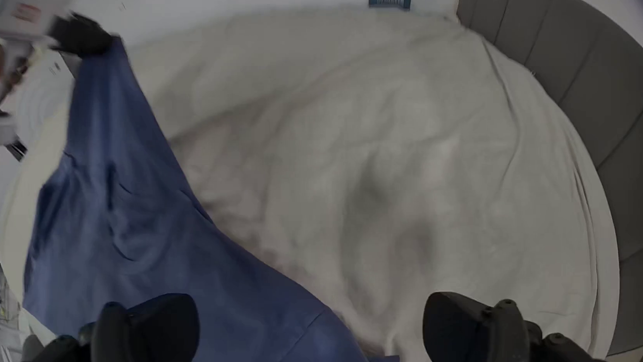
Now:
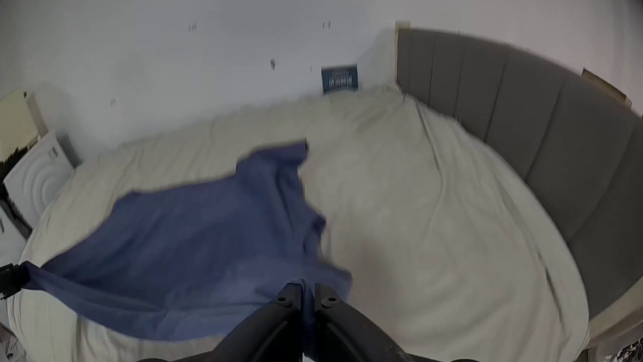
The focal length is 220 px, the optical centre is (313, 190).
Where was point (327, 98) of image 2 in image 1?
[373, 12]
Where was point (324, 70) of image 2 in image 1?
out of view
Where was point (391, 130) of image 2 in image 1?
[454, 54]
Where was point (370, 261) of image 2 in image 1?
[428, 213]
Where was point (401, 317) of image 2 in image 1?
hidden
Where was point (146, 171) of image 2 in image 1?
[144, 70]
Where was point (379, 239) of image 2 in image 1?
[442, 182]
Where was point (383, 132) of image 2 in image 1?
[445, 53]
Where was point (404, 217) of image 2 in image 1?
[475, 159]
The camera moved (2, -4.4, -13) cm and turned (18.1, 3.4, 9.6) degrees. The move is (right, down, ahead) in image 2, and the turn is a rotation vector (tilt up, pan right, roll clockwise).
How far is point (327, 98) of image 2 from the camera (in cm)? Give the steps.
In image 1: (373, 12)
Lens distortion: too large to triangulate
Depth by eye ≈ 89.2 cm
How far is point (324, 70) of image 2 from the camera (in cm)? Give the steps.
In image 1: out of view, so can't triangulate
Depth by eye ≈ 95.3 cm
